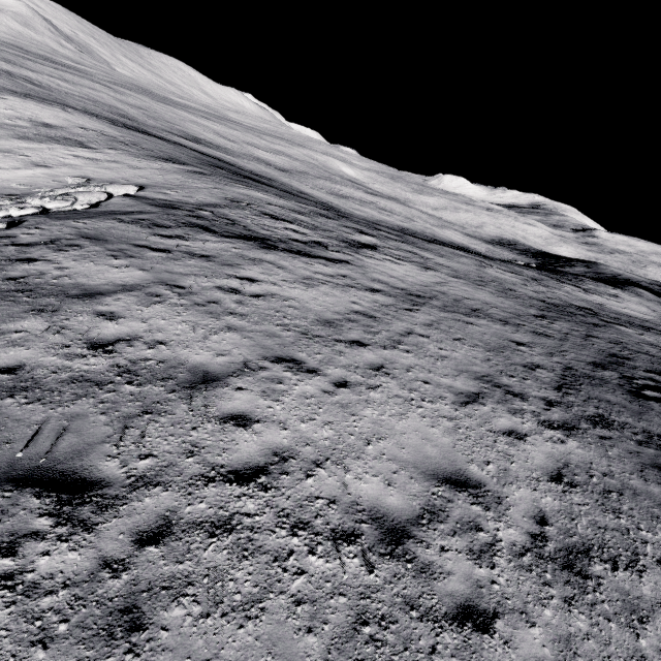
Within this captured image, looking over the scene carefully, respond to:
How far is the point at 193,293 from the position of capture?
28.7 ft

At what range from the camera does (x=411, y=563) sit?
434 centimetres

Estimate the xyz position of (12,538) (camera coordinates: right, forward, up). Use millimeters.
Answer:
(-3371, 3508, -2209)

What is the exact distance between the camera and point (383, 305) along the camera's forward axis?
11789mm

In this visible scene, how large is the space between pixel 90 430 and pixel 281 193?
26.2 meters

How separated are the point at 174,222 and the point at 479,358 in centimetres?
1252

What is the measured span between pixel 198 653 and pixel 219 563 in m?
0.77

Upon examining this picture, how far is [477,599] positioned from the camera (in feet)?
13.7

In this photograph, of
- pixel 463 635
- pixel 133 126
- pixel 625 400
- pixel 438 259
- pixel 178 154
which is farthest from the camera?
pixel 133 126

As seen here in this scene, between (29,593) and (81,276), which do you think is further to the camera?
(81,276)

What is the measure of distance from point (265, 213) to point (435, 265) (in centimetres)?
1045

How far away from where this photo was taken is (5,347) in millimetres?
5938

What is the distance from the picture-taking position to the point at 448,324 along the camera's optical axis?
11844mm

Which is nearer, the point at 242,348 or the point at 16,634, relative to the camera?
the point at 16,634

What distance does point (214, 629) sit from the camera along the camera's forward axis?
130 inches

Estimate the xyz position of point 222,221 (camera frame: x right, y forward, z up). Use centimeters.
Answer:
(-497, 1522, 502)

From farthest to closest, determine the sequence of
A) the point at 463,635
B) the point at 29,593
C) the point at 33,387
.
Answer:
1. the point at 33,387
2. the point at 463,635
3. the point at 29,593

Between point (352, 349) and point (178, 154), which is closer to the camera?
point (352, 349)

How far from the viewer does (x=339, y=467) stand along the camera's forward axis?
17.4 feet

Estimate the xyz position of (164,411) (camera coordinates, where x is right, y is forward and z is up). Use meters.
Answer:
(-2.68, 5.34, -1.31)

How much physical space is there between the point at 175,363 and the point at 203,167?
28.1m

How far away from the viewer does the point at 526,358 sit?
1103 cm

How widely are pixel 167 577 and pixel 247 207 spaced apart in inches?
711
